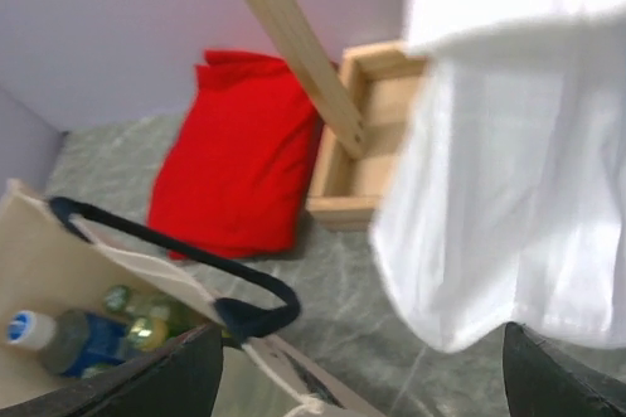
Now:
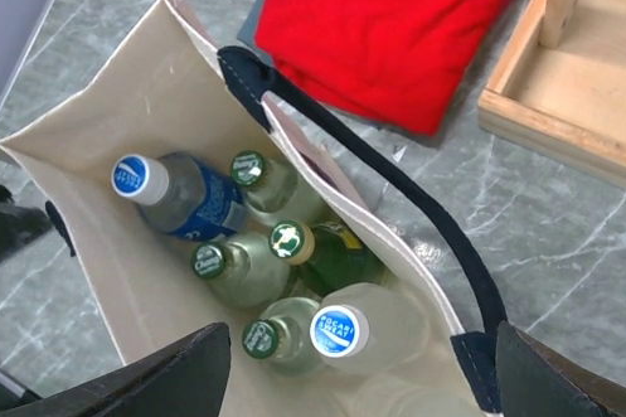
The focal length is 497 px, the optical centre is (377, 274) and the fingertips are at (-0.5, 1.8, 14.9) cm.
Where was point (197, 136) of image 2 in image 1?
[77, 289]
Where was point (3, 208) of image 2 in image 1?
out of view
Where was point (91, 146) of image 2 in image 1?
out of view
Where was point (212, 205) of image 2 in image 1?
[99, 340]
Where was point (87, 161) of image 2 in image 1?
out of view
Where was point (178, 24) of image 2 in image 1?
[28, 203]
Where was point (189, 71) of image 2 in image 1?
[46, 233]
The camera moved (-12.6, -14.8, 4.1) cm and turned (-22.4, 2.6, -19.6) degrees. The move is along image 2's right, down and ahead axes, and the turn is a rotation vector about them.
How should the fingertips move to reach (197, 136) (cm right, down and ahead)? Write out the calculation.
Same point in image 1: (77, 289)
Lens distortion: small
Without the rotation = (77, 289) rotated by (22.4, -2.6, 19.6) degrees = (59, -39)
Disparity in y = -39 - 136 = -175 px
Pixels from centre = -39 - 274 = -313 px
Depth = (focal length × move down - pixels from centre × move ahead) / disparity = (497 × (-14.8) - (-313) × 4.1) / (-175) = (-7355.6 - (-1283.3)) / (-175) = -6072.3 / (-175) = 34.7 cm
Right of the camera = (x - centre x) × depth / focal length = (197 - 377) × 34.7 / 497 = -12.6 cm
Down from the camera = (y - centre y) × depth / focal length = (136 - 274) × 34.7 / 497 = -9.6 cm
From the fingertips = (right, down, depth) - fingertips = (-12.6, -9.6, 34.7) - (-0.5, 1.8, 14.9) = (-12.1, -11.4, 19.8) cm
Would closing now pinch that exact spot? no
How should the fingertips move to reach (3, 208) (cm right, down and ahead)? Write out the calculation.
Same point in image 1: out of view, so can't triangulate
Estimated depth ≈ 24.3 cm
Right of the camera ≈ -18.6 cm
Down from the camera ≈ -3.3 cm
From the fingertips = (right, down, depth) - fingertips = (-18.6, -3.3, 24.3) - (-0.5, 1.8, 14.9) = (-18.1, -5.1, 9.4) cm
Would closing now pinch that exact spot? no
